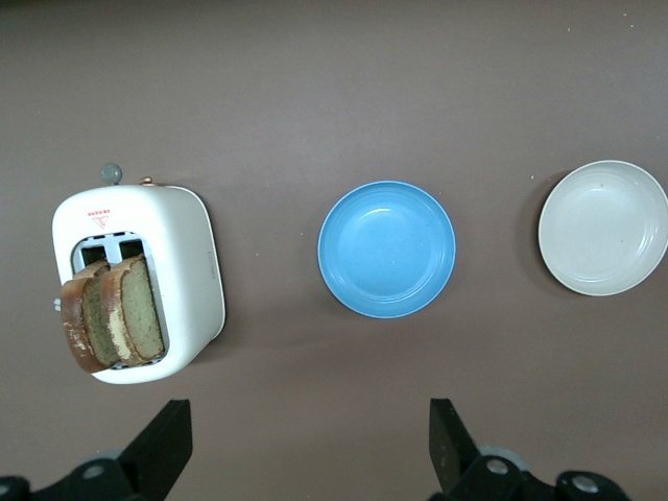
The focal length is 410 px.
How far is it from the fingertips to the bread slice at (85, 324)?
A) 51.9cm B) 20.0cm C) 32.2cm D) 83.7cm
Answer:
C
How far is it from the fingertips to the toaster?
A) 36.5cm B) 8.4cm C) 22.3cm D) 13.7cm
Answer:
A
How far is it from the fingertips to the blue plate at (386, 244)?
A) 27.2cm B) 16.5cm C) 73.8cm D) 44.9cm
Answer:
D
